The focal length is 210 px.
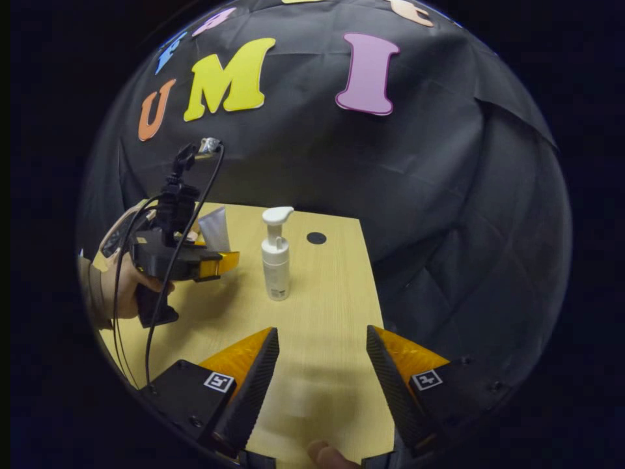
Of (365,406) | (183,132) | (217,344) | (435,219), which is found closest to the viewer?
(365,406)

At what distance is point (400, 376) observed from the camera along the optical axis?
2.96 inches

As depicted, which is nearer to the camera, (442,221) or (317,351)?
(317,351)

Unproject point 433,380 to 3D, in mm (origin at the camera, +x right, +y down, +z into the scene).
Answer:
(53, 70, 60)

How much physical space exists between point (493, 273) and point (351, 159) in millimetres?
689

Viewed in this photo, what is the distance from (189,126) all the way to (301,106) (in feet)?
1.278

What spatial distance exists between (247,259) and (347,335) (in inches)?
12.22

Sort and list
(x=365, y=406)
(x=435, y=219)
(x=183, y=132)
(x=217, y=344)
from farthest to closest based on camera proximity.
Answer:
1. (x=435, y=219)
2. (x=183, y=132)
3. (x=217, y=344)
4. (x=365, y=406)

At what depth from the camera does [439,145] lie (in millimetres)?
594

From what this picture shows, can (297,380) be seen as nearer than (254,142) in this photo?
Yes

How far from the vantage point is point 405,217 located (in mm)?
766

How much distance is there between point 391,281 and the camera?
3.229 ft

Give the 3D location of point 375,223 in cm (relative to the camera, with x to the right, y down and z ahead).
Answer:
(23.9, -5.3, 78.3)

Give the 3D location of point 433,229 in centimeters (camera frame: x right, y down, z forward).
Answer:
(50.1, -3.5, 79.4)

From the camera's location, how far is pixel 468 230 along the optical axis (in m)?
0.710

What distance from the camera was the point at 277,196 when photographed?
0.719 meters

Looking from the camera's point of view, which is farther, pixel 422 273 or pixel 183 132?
pixel 422 273

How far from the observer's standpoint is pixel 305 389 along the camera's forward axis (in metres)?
0.246

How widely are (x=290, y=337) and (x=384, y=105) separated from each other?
0.719 metres

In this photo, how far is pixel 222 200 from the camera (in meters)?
0.732

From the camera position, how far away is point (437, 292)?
84.7 cm

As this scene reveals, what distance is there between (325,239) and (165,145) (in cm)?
71.0

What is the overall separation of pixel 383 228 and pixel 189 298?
0.703 meters
